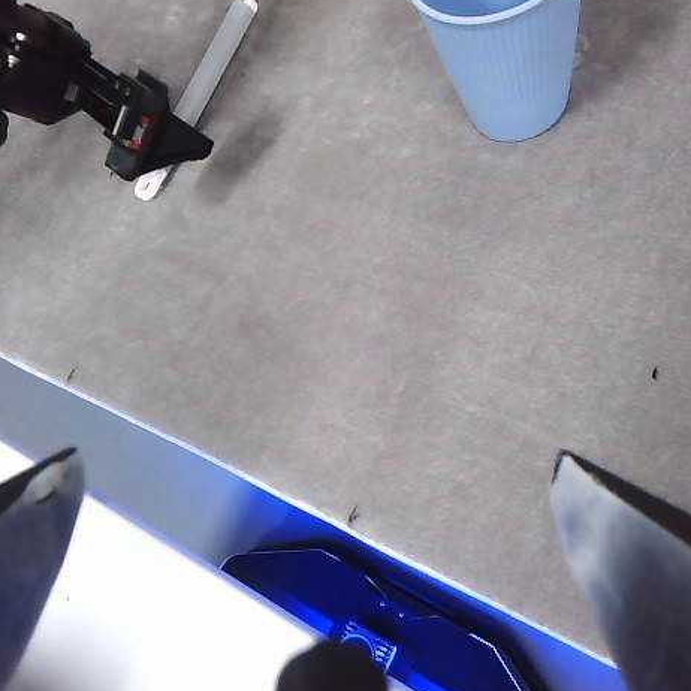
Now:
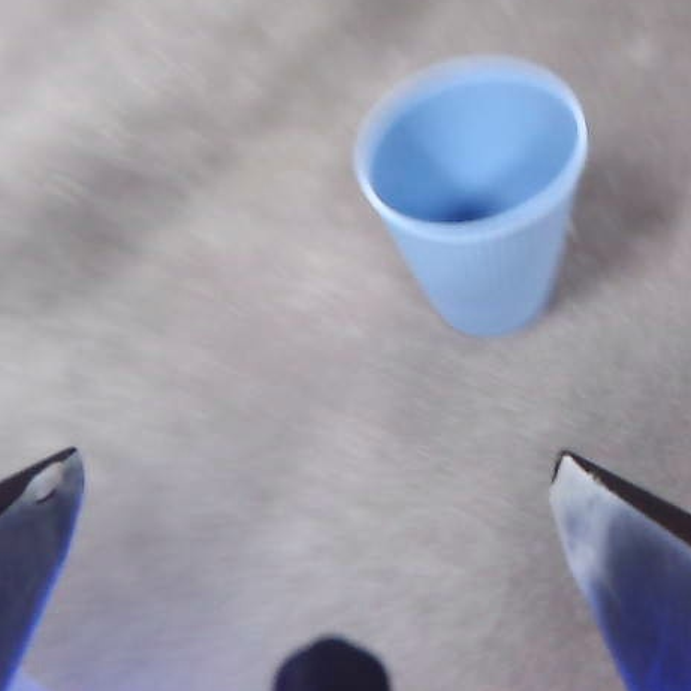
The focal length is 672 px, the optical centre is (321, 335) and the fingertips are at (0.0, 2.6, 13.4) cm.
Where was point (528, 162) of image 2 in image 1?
out of view
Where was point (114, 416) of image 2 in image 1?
[216, 244]
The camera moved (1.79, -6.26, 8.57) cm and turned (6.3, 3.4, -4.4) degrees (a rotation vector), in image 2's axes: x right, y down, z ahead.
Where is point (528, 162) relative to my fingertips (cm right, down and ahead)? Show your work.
Match in image 1: out of view, so can't triangulate
Depth by eye ≈ 28.7 cm
Right of the camera = (x - centre x) · depth / focal length = (528 - 321) · 28.7 / 672 = 8.8 cm
Down from the camera = (y - centre y) · depth / focal length = (162 - 335) · 28.7 / 672 = -7.4 cm
Offset = (right, down, depth) - fingertips = (8.8, -7.4, 28.7) - (0.0, 2.6, 13.4) = (8.8, -10.0, 15.3) cm
If I closed now, would that point be between the fingertips? no
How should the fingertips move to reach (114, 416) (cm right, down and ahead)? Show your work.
Match in image 1: (216, 244)
Lens distortion: small
With the camera's turn undone = (216, 244) rotated by (-6.3, -3.4, 4.4) degrees = (180, 309)
Parallax in y = 309 - 416 = -107 px
Pixels from centre = 309 - 335 = -26 px
Depth = (focal length · move down - pixels from centre · move ahead) / parallax = (672 · (-6.26) - (-26) · 8.57) / (-107) = (-4206.72 - (-222.82)) / (-107) = -3983.9 / (-107) = 37.2 cm
Right of the camera = (x - centre x) · depth / focal length = (114 - 321) · 37.2 / 672 = -11.5 cm
Down from the camera = (y - centre y) · depth / focal length = (416 - 335) · 37.2 / 672 = 4.5 cm
Offset = (right, down, depth) - fingertips = (-11.5, 4.5, 37.2) - (0.0, 2.6, 13.4) = (-11.5, 1.9, 23.8) cm
If I closed now, would that point be between the fingertips? no
